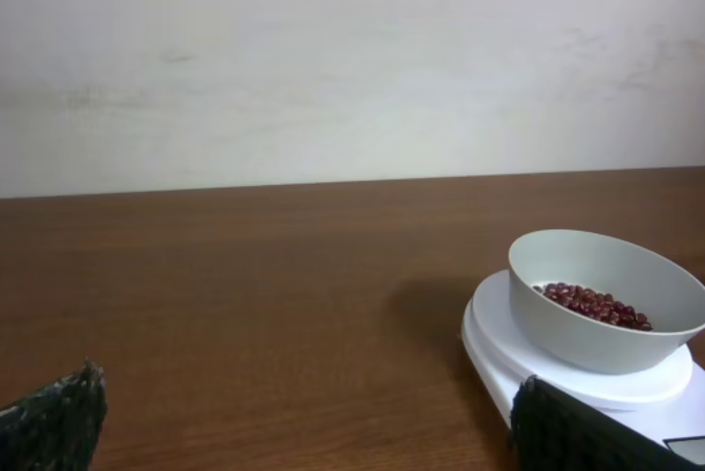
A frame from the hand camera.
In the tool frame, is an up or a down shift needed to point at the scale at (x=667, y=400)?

down

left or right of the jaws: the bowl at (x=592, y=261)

right

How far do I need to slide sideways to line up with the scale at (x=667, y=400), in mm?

right 222

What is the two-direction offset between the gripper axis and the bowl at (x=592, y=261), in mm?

right 216, down 90

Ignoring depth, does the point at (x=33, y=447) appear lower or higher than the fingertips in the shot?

lower

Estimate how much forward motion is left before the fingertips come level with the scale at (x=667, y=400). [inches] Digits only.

5

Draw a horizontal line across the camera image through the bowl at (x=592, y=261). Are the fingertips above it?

no

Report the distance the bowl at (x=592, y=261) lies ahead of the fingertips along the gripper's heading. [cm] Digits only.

23

